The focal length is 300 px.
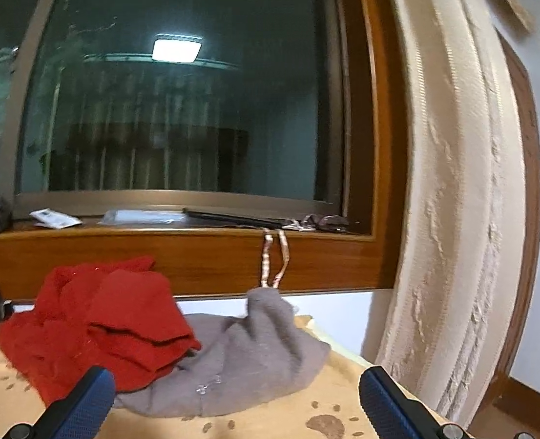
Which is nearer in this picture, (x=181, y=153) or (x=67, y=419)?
(x=67, y=419)

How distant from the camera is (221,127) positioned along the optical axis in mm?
611

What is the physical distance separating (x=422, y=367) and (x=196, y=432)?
1.852 ft

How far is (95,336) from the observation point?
0.728ft

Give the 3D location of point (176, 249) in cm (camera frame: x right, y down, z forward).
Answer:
(-14.3, 4.3, 44.0)

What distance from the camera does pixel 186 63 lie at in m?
0.57

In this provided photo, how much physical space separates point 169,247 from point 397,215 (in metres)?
0.48

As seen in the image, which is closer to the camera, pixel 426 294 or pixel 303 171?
pixel 426 294

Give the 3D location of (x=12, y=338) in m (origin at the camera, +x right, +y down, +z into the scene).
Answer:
(-0.330, 0.135, 0.255)

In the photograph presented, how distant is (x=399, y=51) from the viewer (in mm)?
610

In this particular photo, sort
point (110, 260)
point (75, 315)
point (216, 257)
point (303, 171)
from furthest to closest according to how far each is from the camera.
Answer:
point (303, 171)
point (216, 257)
point (110, 260)
point (75, 315)

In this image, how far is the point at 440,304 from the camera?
550mm

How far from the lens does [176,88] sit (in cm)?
56.3

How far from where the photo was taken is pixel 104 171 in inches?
20.22

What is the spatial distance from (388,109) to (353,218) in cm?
26.9

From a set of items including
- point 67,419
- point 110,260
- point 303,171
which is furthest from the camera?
point 303,171

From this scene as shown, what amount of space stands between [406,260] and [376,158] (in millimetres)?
223

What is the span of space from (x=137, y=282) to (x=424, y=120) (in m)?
0.62

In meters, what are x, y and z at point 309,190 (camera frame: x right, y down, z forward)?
(0.093, -0.070, 0.705)

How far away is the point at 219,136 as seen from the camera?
61.0cm

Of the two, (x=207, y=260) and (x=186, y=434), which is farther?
(x=207, y=260)

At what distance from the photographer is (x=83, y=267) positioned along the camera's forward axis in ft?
1.13

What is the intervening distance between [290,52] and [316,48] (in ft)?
0.27
